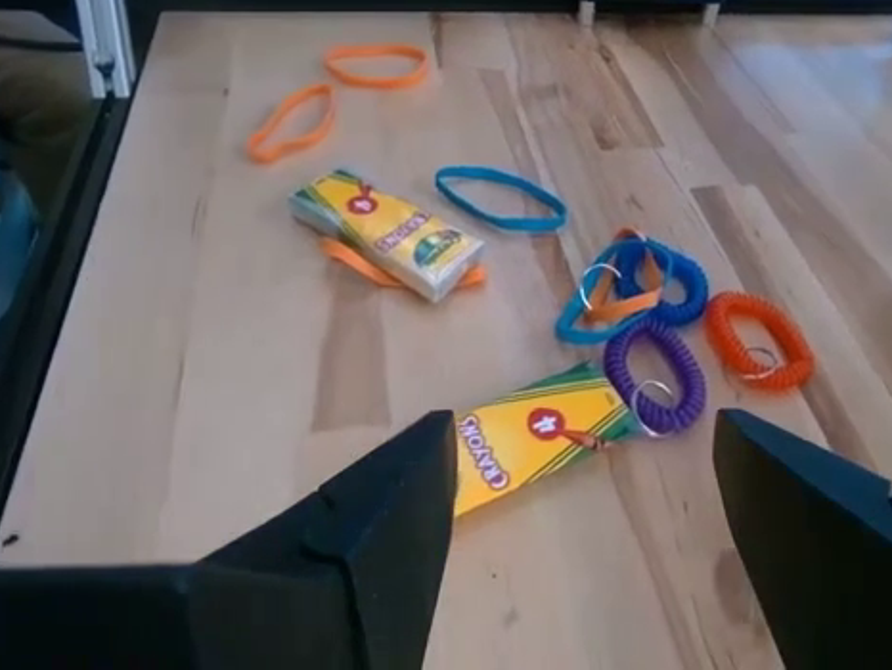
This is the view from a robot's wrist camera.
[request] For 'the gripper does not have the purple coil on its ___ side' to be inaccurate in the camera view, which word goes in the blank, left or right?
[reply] Right
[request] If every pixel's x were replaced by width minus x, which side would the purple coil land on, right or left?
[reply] Left
